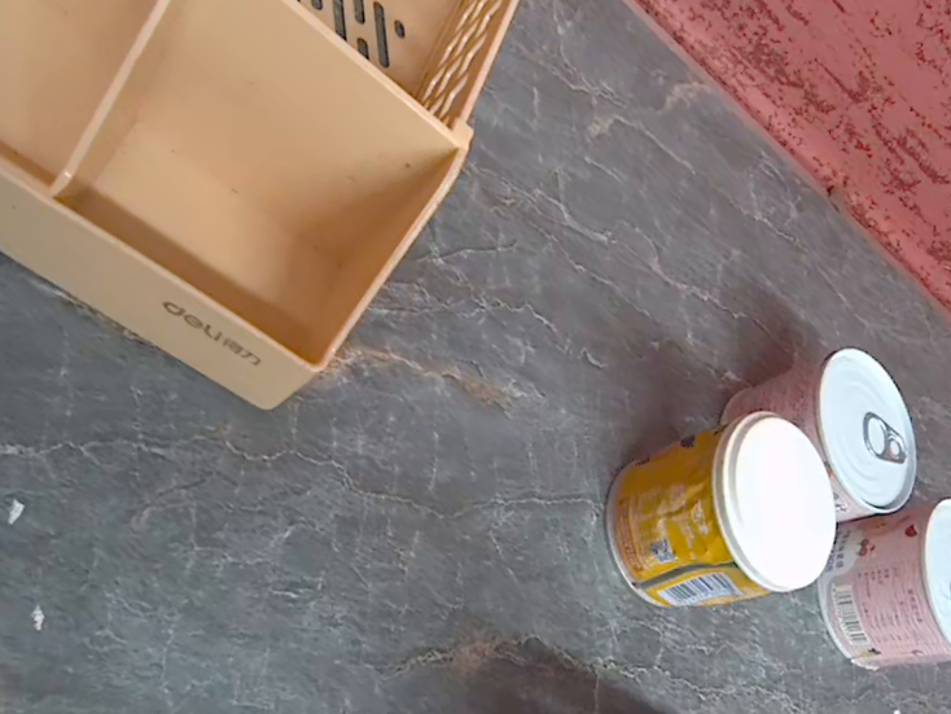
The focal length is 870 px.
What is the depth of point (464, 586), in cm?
33.4
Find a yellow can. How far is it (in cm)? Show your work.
Position in the image: (721, 512)
Edges: (609, 536), (828, 490)
Size in the image = √((828 − 609)² + (536 − 490)²) = 224 px
Physical size ≈ 9.2 cm
Depth = focal length × physical size / size in the image = 870 × 9.2 / 224 = 35.7 cm
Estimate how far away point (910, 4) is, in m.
0.487
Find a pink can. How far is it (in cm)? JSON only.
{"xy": [911, 587], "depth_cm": 42.2}
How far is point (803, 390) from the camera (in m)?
0.408
